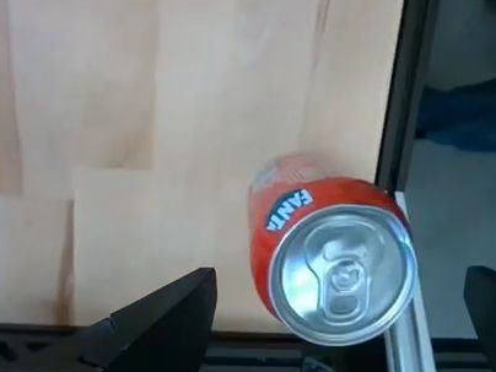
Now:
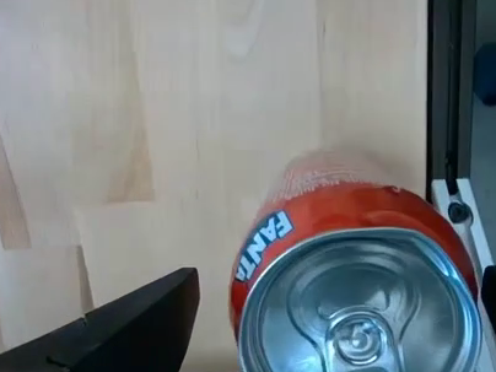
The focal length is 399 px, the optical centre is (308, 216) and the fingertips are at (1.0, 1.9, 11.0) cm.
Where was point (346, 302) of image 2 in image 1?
[341, 251]
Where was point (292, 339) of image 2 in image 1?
[303, 272]
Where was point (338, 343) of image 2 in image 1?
[331, 277]
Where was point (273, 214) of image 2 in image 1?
[296, 190]
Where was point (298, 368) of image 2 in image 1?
[302, 294]
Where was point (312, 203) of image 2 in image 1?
[325, 186]
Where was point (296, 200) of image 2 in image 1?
[313, 183]
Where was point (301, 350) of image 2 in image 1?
[307, 281]
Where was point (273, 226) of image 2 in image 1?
[298, 197]
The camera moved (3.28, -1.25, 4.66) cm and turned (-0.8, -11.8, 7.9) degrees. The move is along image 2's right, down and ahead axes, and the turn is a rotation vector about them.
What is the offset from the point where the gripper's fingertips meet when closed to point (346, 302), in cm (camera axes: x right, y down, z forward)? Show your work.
Match in image 1: (341, 251)
Lens distortion: small
Corrected for the turn = (341, 251) rotated by (0.8, 11.8, -7.9) degrees = (430, 236)
Parallax in x = 430 - 346 = 84 px
Pixels from centre = 430 - 308 = 122 px
Depth = (focal length × move right - pixels from centre × move ahead) / parallax = (399 × 3.28 - 122 × 4.66) / 84 = (1308.72 - 568.52) / 84 = 740.2 / 84 = 8.8 cm
Right of the camera = (x - centre x) × depth / focal length = (346 - 308) × 8.8 / 399 = 0.8 cm
Down from the camera = (y - centre y) × depth / focal length = (302 - 216) × 8.8 / 399 = 1.9 cm
From the fingertips = (right, down, depth) - fingertips = (0.8, 1.9, 8.8) - (1.0, 1.9, 11.0) = (-0.2, 0.0, -2.2) cm
If I closed now, would that point be between the fingertips? yes
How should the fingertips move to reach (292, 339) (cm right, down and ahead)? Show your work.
Match in image 1: (303, 272)
Lens distortion: small
Corrected for the turn = (303, 272) rotated by (0.8, 11.8, -7.9) degrees = (393, 262)
Parallax in x = 393 - 292 = 101 px
Pixels from centre = 393 - 308 = 85 px
Depth = (focal length × move right - pixels from centre × move ahead) / parallax = (399 × 3.28 - 85 × 4.66) / 101 = (1308.72 - 396.1) / 101 = 912.62 / 101 = 9.0 cm
Right of the camera = (x - centre x) × depth / focal length = (292 - 308) × 9.0 / 399 = -0.4 cm
Down from the camera = (y - centre y) × depth / focal length = (339 - 216) × 9.0 / 399 = 2.8 cm
From the fingertips = (right, down, depth) - fingertips = (-0.4, 2.8, 9.0) - (1.0, 1.9, 11.0) = (-1.4, 0.9, -2.0) cm
If I closed now, would that point be between the fingertips? yes
